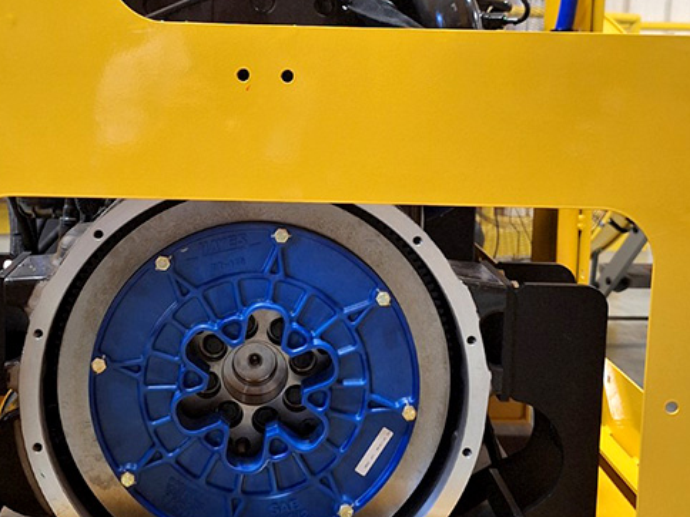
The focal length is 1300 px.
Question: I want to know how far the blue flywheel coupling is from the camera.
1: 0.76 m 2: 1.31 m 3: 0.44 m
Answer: 2

